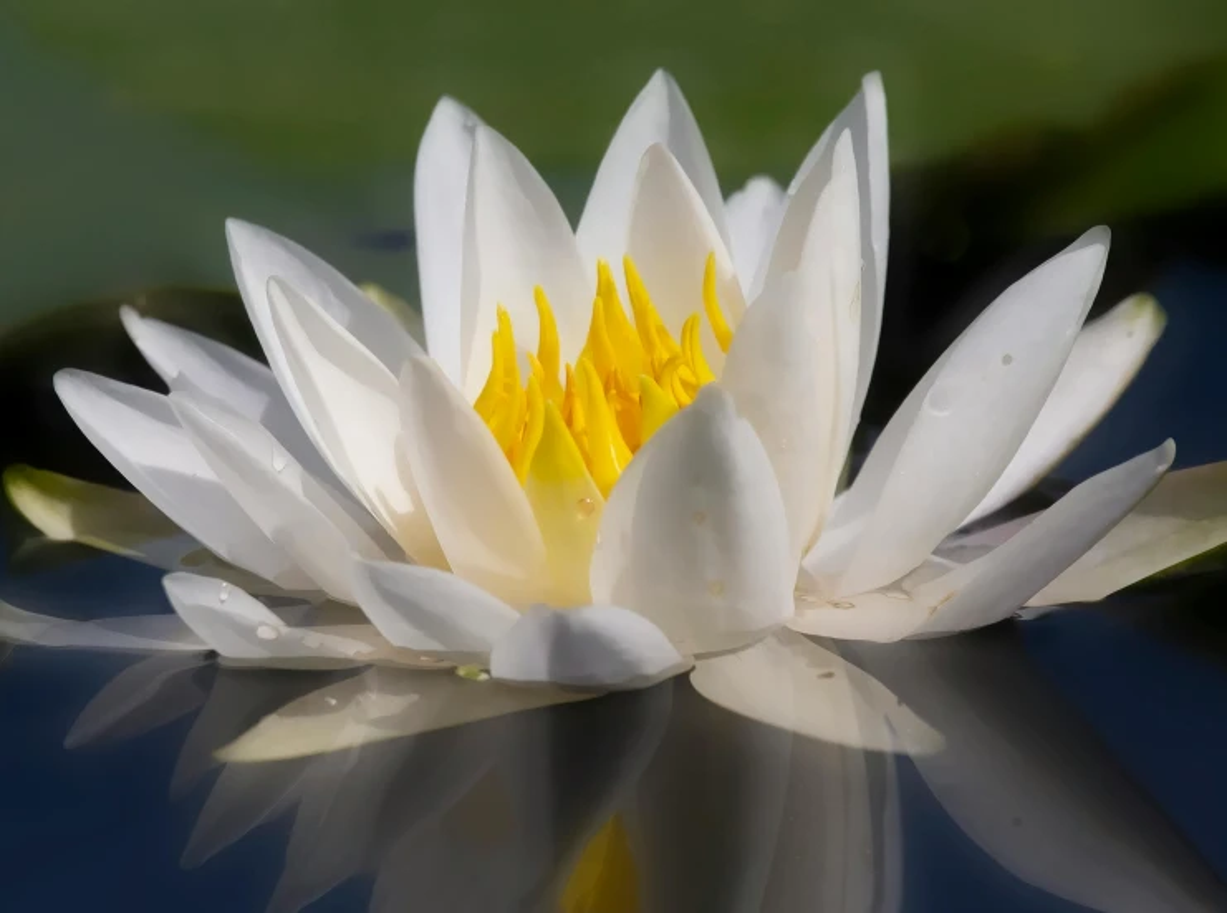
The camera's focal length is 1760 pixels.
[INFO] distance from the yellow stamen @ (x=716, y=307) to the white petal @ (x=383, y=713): 0.055 metres
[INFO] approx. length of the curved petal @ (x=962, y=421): 0.043 metres
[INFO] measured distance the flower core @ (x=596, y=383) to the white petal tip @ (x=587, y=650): 0.030 metres
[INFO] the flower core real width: 0.027 metres
